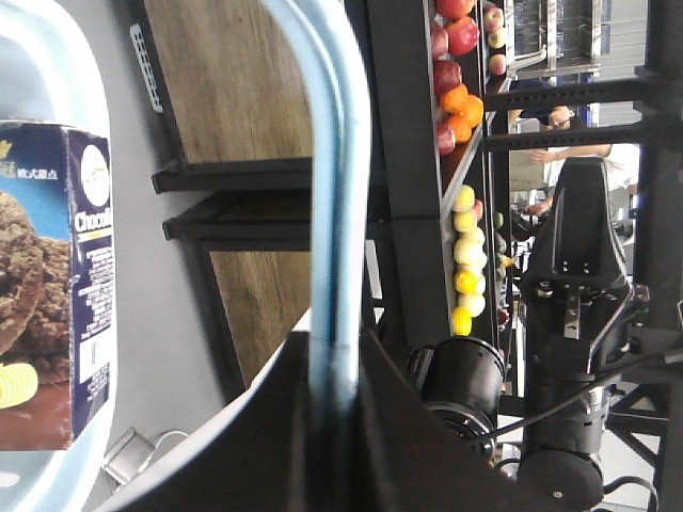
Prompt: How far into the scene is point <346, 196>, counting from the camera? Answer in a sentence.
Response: The picture puts point <346, 196> at a depth of 10 centimetres.

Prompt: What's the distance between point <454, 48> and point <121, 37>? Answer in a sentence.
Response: Point <454, 48> and point <121, 37> are 81 centimetres apart.

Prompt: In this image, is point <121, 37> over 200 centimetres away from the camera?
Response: no

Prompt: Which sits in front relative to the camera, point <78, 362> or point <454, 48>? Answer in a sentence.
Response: Point <78, 362> and point <454, 48> differ in depth, and the closer of them is point <78, 362>.

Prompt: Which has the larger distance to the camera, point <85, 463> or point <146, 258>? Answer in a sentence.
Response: Of point <85, 463> and point <146, 258>, the more distant from the viewpoint is point <146, 258>.

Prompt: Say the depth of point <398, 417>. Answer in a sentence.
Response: The distance between the lens and point <398, 417> is 8 centimetres.

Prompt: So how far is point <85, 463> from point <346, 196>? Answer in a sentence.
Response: The direct distance between point <85, 463> and point <346, 196> works out to 23 centimetres.

